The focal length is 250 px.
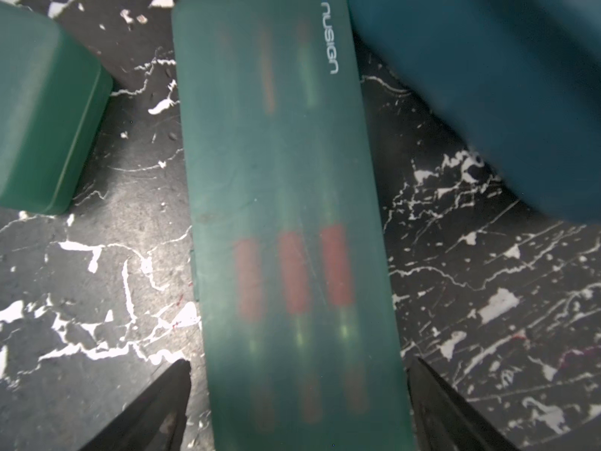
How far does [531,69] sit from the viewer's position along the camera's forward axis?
0.237 feet

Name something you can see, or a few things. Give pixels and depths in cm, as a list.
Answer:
- blue storage box [535, 97]: 7.7 cm
- black marbled table [496, 312]: 11.8 cm

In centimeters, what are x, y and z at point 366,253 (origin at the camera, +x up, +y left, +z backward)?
(-1.0, -2.4, -9.4)

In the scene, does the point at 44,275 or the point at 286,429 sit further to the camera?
the point at 44,275

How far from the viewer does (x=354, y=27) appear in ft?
0.368

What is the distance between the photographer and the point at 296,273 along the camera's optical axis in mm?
93

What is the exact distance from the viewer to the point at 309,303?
91 millimetres

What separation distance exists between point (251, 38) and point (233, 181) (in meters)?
0.054

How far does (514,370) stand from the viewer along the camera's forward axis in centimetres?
11.6

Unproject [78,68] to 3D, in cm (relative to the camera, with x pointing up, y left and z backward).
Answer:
(5.8, 8.8, -10.0)

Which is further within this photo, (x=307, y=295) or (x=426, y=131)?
(x=426, y=131)

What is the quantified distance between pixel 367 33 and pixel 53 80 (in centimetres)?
12.4

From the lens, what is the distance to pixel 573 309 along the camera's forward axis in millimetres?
120

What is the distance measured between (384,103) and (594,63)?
0.071 meters

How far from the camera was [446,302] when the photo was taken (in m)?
0.117

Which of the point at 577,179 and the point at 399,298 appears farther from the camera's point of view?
the point at 399,298

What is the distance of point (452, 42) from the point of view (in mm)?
84
